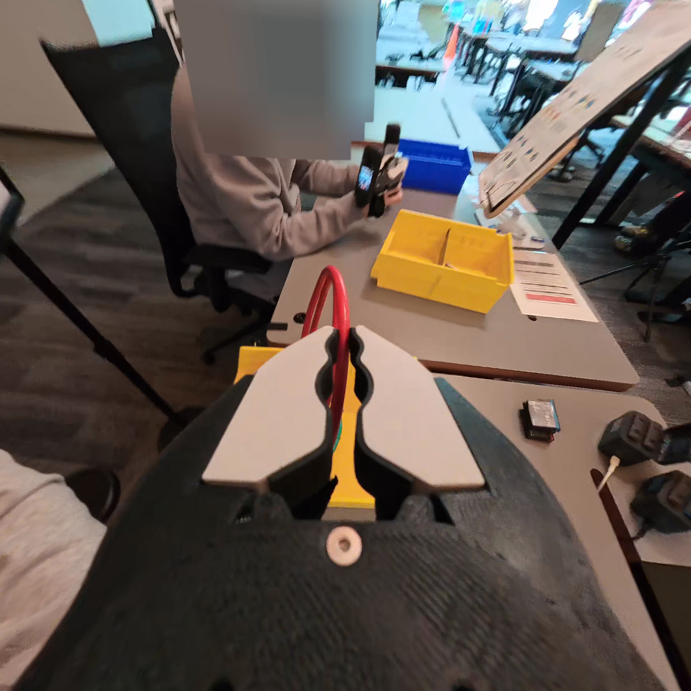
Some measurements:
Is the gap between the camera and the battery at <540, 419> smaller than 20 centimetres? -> no
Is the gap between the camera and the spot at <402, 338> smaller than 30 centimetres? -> no
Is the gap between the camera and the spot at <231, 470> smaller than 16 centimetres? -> yes
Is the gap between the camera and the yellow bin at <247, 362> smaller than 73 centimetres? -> yes
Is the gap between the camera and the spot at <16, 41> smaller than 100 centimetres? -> no
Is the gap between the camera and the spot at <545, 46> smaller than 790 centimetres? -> yes
